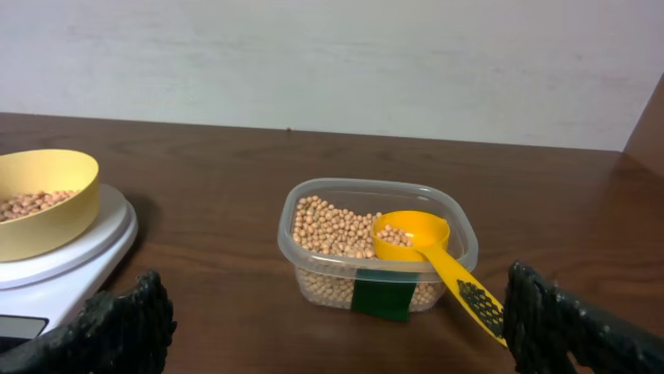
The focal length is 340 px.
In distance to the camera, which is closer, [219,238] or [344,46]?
[219,238]

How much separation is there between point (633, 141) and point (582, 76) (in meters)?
0.175

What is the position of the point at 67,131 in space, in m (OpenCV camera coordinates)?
(-0.440, -0.091, 0.562)

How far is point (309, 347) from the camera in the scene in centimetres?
25.9

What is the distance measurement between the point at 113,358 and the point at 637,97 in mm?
806

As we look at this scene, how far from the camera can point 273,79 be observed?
56.8 centimetres

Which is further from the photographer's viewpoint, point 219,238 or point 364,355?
point 219,238

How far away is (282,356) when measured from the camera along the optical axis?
0.824ft

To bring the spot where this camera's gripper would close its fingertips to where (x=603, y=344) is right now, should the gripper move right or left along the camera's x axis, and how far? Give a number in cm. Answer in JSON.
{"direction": "right", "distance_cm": 4.8}

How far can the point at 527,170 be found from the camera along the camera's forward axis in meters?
0.541

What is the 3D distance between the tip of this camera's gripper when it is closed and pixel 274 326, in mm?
200

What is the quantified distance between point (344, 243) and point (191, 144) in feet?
1.166

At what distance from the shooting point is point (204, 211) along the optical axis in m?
0.395

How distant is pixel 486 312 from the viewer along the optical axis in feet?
0.635

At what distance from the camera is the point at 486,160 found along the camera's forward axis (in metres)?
0.564

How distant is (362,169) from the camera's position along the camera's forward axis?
1.652ft

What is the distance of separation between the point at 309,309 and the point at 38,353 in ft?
0.812

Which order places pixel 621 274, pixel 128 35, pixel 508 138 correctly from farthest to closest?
pixel 508 138 > pixel 128 35 > pixel 621 274

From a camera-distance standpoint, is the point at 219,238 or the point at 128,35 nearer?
the point at 219,238

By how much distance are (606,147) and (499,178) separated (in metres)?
0.300

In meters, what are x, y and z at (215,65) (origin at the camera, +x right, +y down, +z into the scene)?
(-0.188, -0.197, 0.555)

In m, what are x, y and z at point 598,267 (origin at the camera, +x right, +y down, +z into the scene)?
(0.290, 0.088, 0.358)

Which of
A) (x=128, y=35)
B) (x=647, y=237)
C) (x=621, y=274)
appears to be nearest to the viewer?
(x=621, y=274)

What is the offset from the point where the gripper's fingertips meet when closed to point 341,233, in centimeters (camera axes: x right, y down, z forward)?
(1.2, 0.9, 21.2)

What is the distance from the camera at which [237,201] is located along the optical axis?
16.35 inches

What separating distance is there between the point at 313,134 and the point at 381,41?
189 millimetres

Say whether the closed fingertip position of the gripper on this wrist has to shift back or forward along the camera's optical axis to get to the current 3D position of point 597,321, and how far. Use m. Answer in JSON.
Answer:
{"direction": "back", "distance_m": 0.034}
